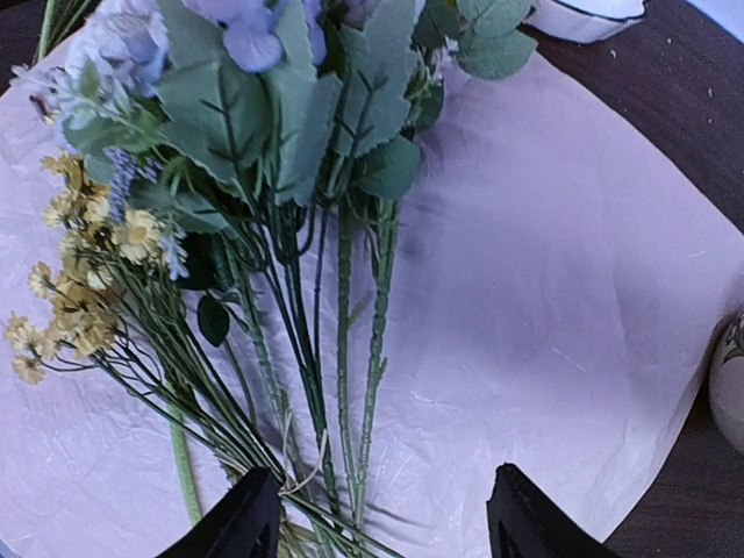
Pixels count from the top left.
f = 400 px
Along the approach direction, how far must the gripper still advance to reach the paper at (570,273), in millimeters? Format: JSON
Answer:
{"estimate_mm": 131}
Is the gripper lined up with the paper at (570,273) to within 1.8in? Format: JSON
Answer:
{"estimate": false}
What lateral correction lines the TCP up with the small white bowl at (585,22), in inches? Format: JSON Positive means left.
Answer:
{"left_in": -5.4}
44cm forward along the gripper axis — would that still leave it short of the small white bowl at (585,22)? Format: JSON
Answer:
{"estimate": false}
